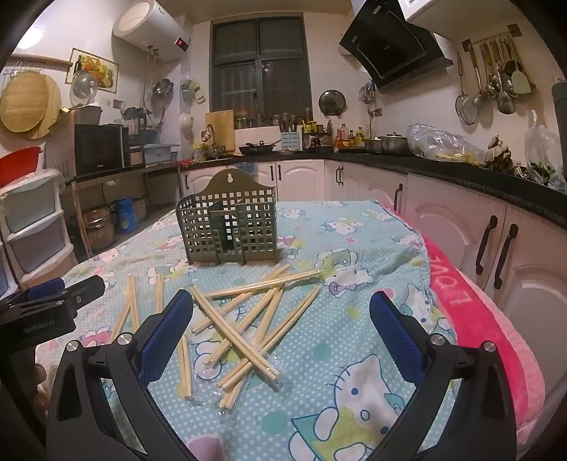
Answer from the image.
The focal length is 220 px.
(1) Say whether point (269, 101) sits closer to the lens than point (150, 193) does. Return JSON.
Solution: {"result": false}
(2) Given point (448, 282) and point (198, 324), return the one closer to the camera. Return JSON.
Solution: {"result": "point (198, 324)"}
(3) How far back from the lens is point (422, 147) (m)? Return JSON.
Solution: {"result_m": 0.480}
